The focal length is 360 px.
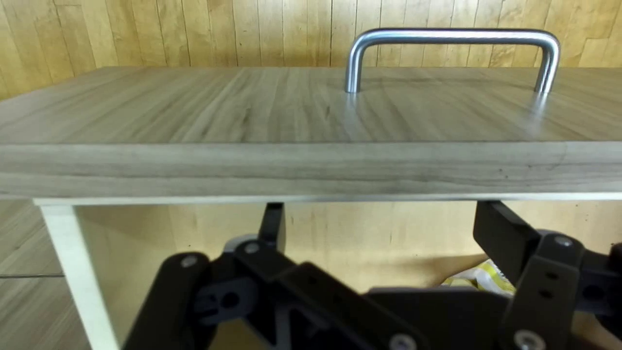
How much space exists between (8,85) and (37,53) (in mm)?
119

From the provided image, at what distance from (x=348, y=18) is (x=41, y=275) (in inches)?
31.44

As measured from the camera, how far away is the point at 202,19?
0.86 metres

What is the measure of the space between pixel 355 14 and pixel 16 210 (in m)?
0.77

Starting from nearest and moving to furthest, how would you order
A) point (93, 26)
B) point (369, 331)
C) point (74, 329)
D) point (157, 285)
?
point (369, 331) < point (157, 285) < point (74, 329) < point (93, 26)

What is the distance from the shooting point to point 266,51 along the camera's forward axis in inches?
35.28

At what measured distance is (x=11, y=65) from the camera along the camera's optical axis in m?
0.87

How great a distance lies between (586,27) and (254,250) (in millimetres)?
1106

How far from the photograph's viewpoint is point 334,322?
78mm

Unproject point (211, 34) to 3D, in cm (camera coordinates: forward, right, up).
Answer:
(87.4, -25.0, 34.5)

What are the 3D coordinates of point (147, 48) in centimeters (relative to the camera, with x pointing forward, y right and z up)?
(87.8, -40.7, 31.2)

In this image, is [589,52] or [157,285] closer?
[157,285]

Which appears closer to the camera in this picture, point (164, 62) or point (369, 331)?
point (369, 331)

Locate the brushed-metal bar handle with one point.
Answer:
(452,36)

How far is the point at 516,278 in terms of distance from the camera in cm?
13.1

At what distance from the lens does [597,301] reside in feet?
0.38

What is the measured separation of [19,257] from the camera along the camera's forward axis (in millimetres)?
331

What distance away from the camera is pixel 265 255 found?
0.11 m
